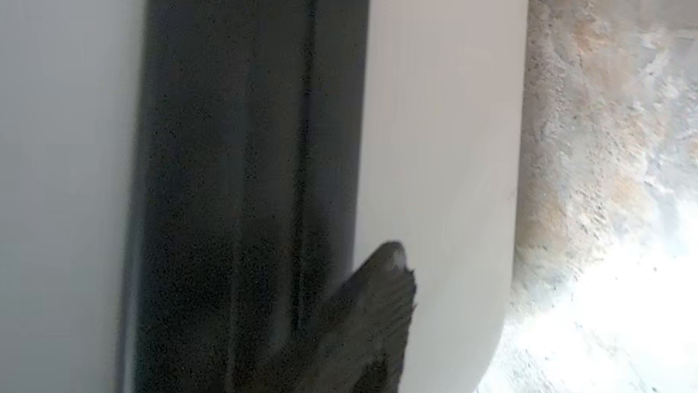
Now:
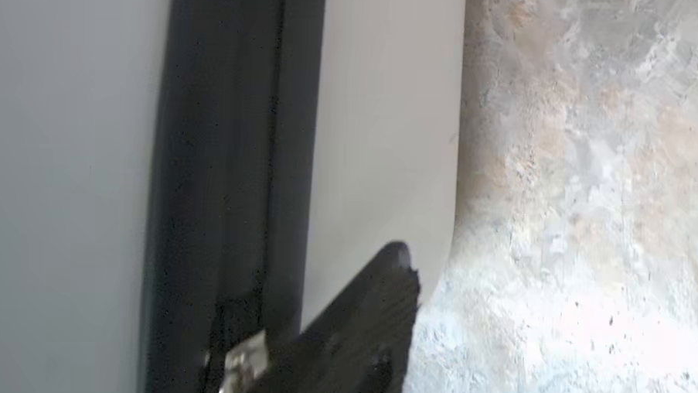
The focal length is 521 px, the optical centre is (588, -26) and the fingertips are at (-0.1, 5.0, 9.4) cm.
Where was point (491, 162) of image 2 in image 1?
[548, 207]
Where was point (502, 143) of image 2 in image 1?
[563, 188]
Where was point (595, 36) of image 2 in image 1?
[688, 73]
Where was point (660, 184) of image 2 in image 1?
out of view
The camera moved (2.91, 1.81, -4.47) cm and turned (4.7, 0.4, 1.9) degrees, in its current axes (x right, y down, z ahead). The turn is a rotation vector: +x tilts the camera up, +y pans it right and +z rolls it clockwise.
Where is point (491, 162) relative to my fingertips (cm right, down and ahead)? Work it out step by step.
In image 1: (548, 207)
Lens distortion: small
With the camera's turn undone = (548, 207) rotated by (-4.7, -0.4, -1.9) degrees = (551, 262)
Shift in y = 262 - 162 = 100 px
Pixels from centre = 262 - (-26) = 288 px
Depth = (focal length * move down - pixels from centre * move ahead) / shift = (521 * 1.81 - 288 * (-4.47)) / 100 = (943.01 - (-1287.36)) / 100 = 2230.37 / 100 = 22.3 cm
Right of the camera ~ -4.1 cm
Down from the camera ~ 7.5 cm
Offset = (right, down, depth) - fingertips = (-4.1, 7.5, 22.3) - (-0.1, 5.0, 9.4) = (-4.0, 2.5, 12.9) cm
If I closed now, would that point be between the fingertips? no
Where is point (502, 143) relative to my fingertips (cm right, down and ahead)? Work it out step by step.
In image 1: (563, 188)
Lens distortion: small
With the camera's turn undone = (563, 188) rotated by (-4.7, -0.4, -1.9) degrees = (566, 241)
Shift in y = 241 - 143 = 98 px
Pixels from centre = 241 - (-26) = 267 px
Depth = (focal length * move down - pixels from centre * move ahead) / shift = (521 * 1.81 - 267 * (-4.47)) / 98 = (943.01 - (-1193.49)) / 98 = 2136.5 / 98 = 21.8 cm
Right of the camera ~ -3.5 cm
Down from the camera ~ 6.5 cm
Offset = (right, down, depth) - fingertips = (-3.5, 6.5, 21.8) - (-0.1, 5.0, 9.4) = (-3.4, 1.5, 12.4) cm
If I closed now, would that point be between the fingertips? no
